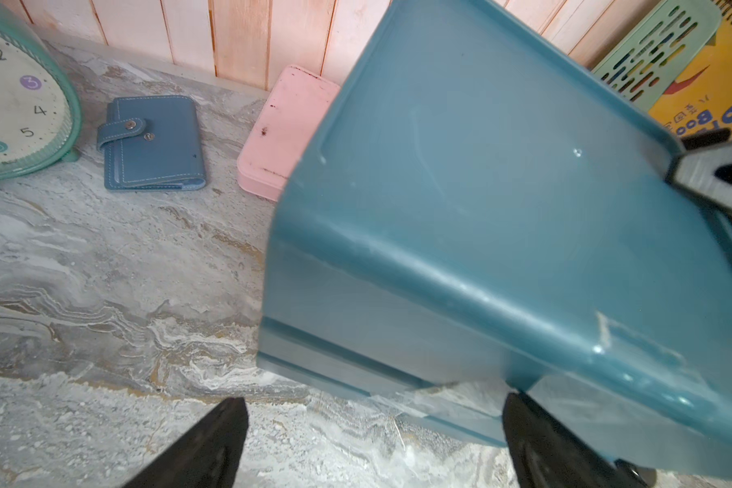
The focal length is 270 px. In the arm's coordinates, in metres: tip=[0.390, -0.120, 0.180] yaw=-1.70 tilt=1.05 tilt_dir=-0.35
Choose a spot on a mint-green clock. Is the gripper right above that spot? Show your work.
Mint-green clock: at (49, 112)
Where the gripper would land: (303, 415)
Offset right in the image ~ -0.231 m
Offset up in the image ~ 0.192 m
Image right, in the arm's axes = (cos(yaw), sin(yaw)) = (cos(-1.70), sin(-1.70)) = (-0.129, -0.992)
Image up, in the arm's axes = (-sin(yaw), cos(yaw)) = (0.992, -0.129)
Move = offset right * image right + offset up * image up = -0.231 * (-0.129, -0.992) + 0.192 * (0.992, -0.129) = (0.220, 0.204) m
Target = tip + move = (0.390, -0.120) + (0.220, 0.204) = (0.610, 0.084) m
Length of the move = sqrt(0.220**2 + 0.204**2) = 0.300 m
Lined up (within 0.02 m)? 0.300 >= 0.02, so no
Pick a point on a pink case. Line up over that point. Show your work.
Pink case: at (301, 97)
Where the gripper would land: (303, 415)
Offset right in the image ~ -0.052 m
Offset up in the image ~ 0.331 m
Image right, in the arm's axes = (cos(yaw), sin(yaw)) = (cos(-1.70), sin(-1.70)) = (-0.129, -0.992)
Image up, in the arm's axes = (-sin(yaw), cos(yaw)) = (0.992, -0.129)
Move = offset right * image right + offset up * image up = -0.052 * (-0.129, -0.992) + 0.331 * (0.992, -0.129) = (0.335, 0.009) m
Target = tip + move = (0.390, -0.120) + (0.335, 0.009) = (0.725, -0.111) m
Length of the move = sqrt(0.335**2 + 0.009**2) = 0.335 m
Already lined up (within 0.02 m)? 0.335 >= 0.02, so no
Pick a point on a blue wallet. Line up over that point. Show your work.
Blue wallet: at (150, 133)
Where the gripper would land: (303, 415)
Offset right in the image ~ -0.183 m
Offset up in the image ~ 0.225 m
Image right, in the arm's axes = (cos(yaw), sin(yaw)) = (cos(-1.70), sin(-1.70)) = (-0.129, -0.992)
Image up, in the arm's axes = (-sin(yaw), cos(yaw)) = (0.992, -0.129)
Move = offset right * image right + offset up * image up = -0.183 * (-0.129, -0.992) + 0.225 * (0.992, -0.129) = (0.247, 0.153) m
Target = tip + move = (0.390, -0.120) + (0.247, 0.153) = (0.637, 0.033) m
Length of the move = sqrt(0.247**2 + 0.153**2) = 0.291 m
Already lined up (within 0.02 m)? 0.291 >= 0.02, so no
